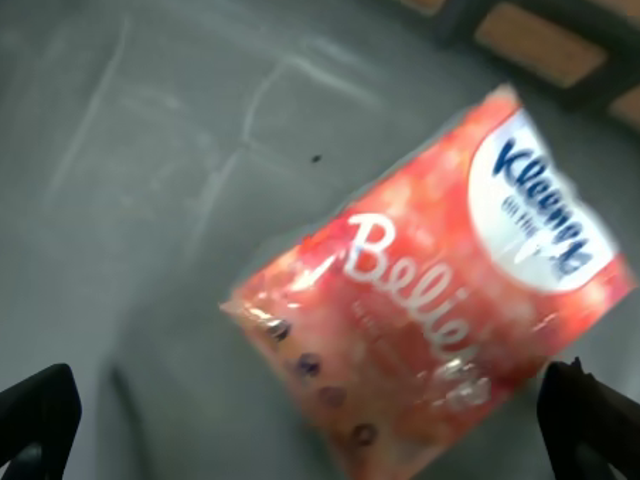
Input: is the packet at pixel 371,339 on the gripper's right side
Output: Yes
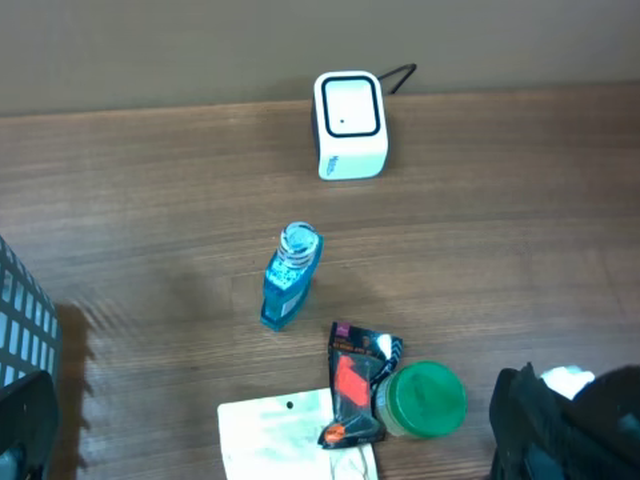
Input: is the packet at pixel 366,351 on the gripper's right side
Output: Yes
